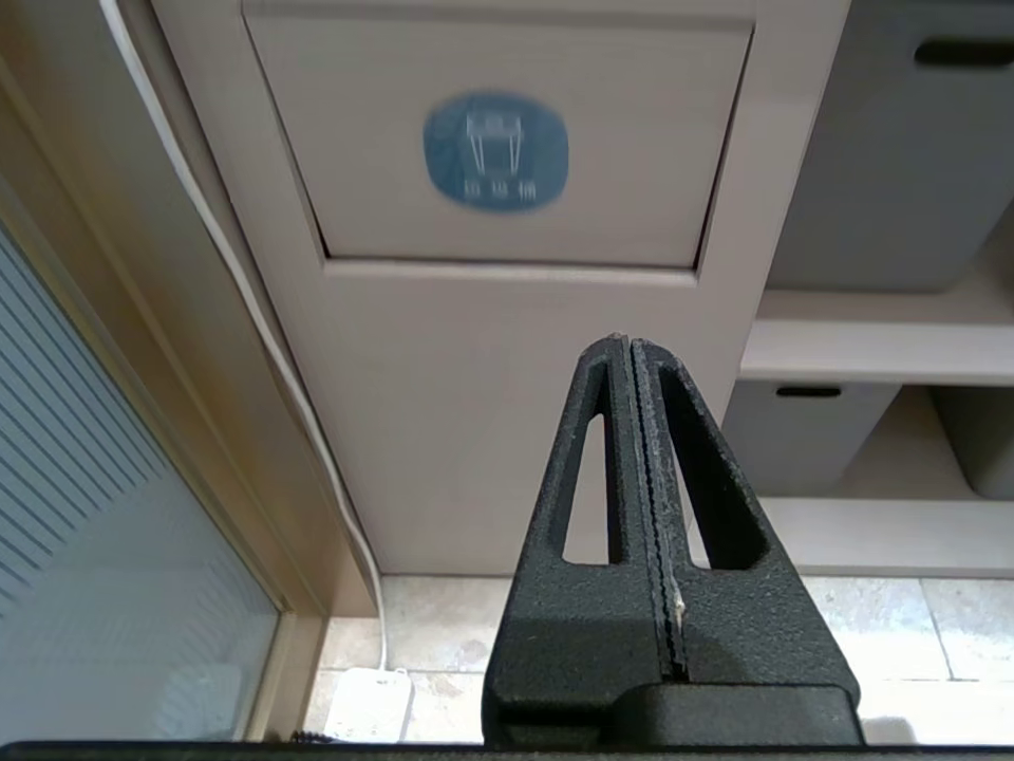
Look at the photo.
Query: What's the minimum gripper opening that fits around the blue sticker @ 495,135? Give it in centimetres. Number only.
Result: 10.2
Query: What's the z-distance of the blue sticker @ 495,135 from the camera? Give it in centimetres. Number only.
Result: 47.9
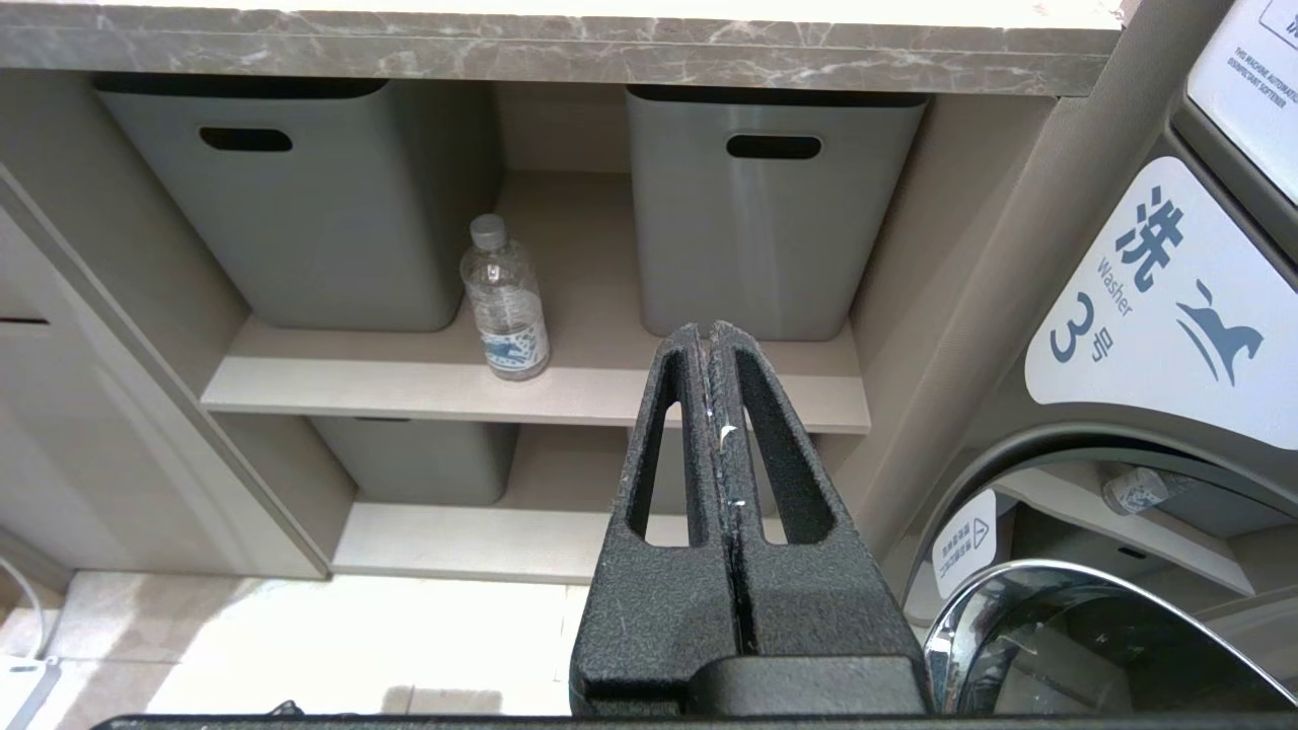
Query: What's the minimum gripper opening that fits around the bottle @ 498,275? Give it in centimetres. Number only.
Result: 6.7
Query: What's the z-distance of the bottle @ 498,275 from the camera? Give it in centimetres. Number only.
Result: 63.6
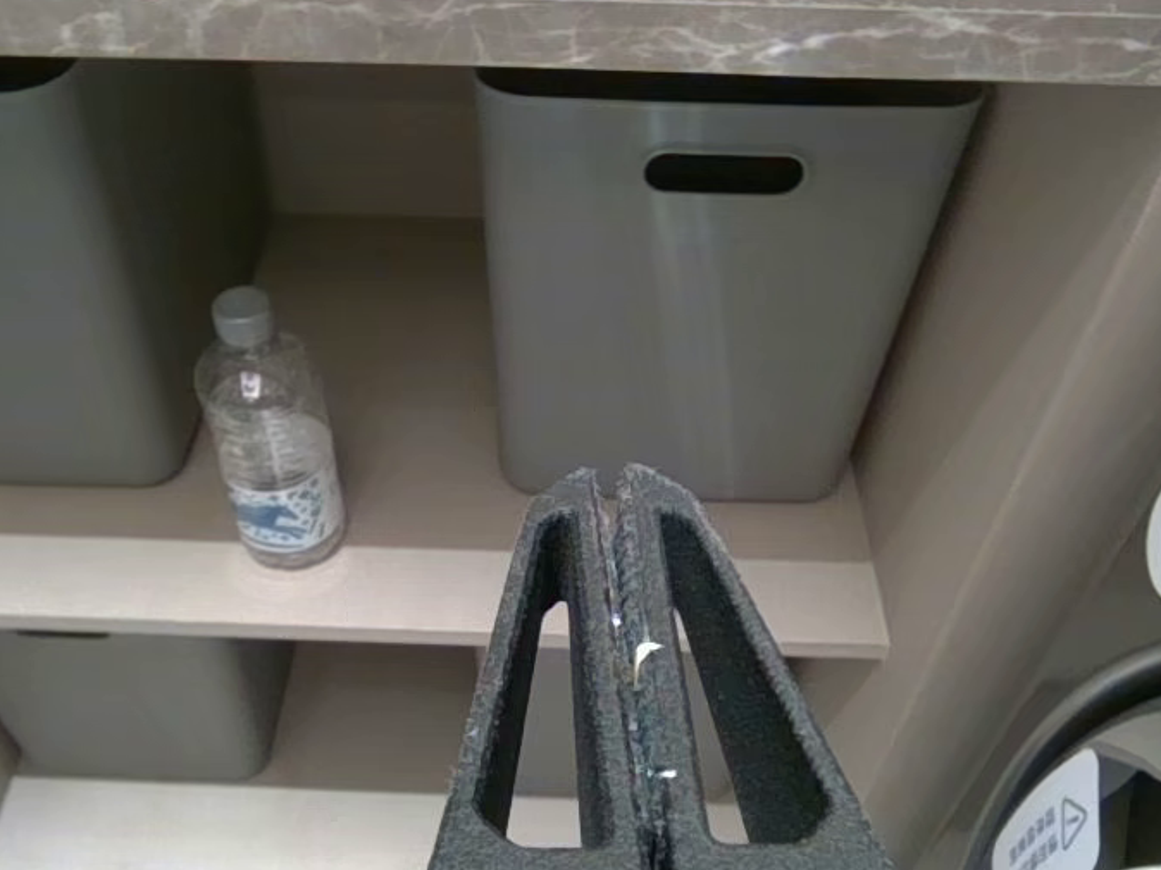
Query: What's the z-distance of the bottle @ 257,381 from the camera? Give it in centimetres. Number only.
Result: 63.8
